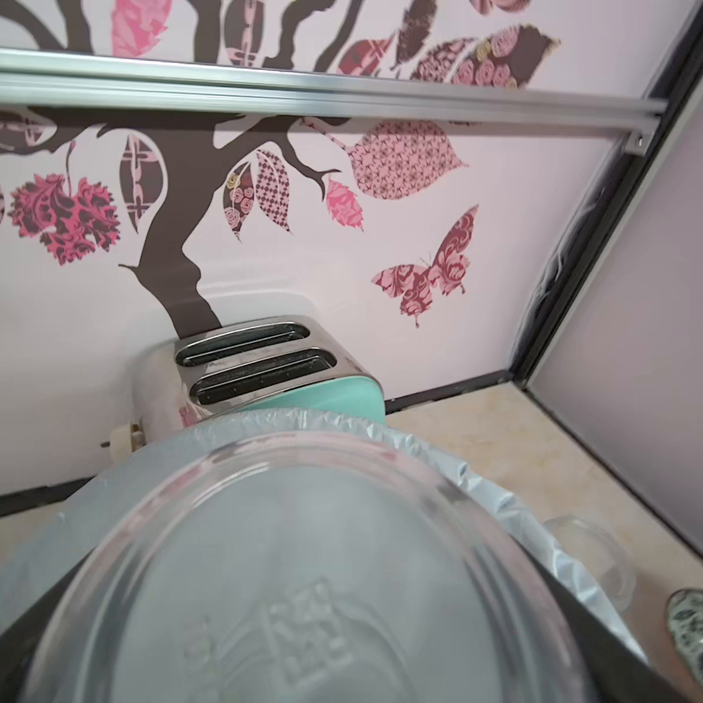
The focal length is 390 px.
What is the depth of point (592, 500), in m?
0.540
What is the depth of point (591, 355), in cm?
68.0
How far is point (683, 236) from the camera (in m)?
0.544
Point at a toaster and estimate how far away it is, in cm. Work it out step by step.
Pixel: (274, 362)
Opposite edges: (133, 387), (361, 366)
Apparent size = sqrt((361 - 133)**2 + (387 - 366)**2) = 229 px
Physical size ~ 23.9 cm
Depth = focal length * physical size / apparent size = 390 * 23.9 / 229 = 40.7 cm
